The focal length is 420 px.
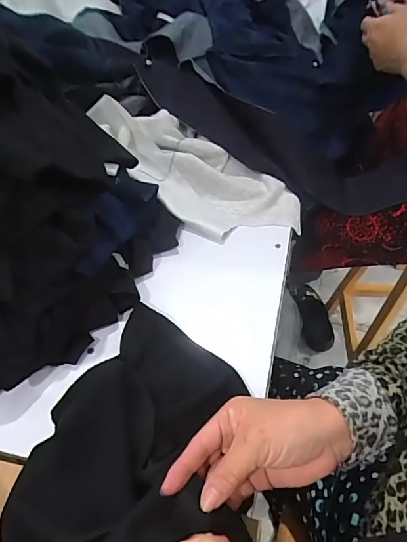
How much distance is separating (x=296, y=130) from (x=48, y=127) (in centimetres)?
48.6

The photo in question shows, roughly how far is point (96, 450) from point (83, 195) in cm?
27.9

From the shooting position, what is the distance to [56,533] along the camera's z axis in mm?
329

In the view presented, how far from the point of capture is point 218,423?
312 millimetres

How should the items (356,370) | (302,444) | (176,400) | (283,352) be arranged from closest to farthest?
(302,444), (356,370), (176,400), (283,352)

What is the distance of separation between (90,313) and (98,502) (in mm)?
219

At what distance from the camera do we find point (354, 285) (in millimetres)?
1244

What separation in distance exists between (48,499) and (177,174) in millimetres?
483

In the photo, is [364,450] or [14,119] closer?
[364,450]

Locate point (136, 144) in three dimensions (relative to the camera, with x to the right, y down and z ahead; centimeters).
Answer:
(-10.1, -19.2, 65.8)

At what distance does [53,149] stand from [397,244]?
576 mm

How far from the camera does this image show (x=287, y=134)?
79.7cm

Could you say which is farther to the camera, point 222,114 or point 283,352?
point 283,352

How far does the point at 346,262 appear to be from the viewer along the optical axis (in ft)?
2.766

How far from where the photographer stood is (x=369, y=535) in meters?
0.311

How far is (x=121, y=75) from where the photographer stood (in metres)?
0.722

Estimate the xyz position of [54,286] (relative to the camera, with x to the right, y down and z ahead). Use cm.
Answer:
(-16.3, 1.8, 46.7)

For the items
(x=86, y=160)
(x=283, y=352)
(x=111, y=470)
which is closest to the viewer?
(x=111, y=470)

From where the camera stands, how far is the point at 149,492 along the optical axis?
0.351m

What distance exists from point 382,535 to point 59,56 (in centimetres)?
77.0

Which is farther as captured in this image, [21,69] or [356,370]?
[21,69]

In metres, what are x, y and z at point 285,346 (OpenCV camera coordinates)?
(0.254, 0.236, 1.283)

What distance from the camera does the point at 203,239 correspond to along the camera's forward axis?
627 mm
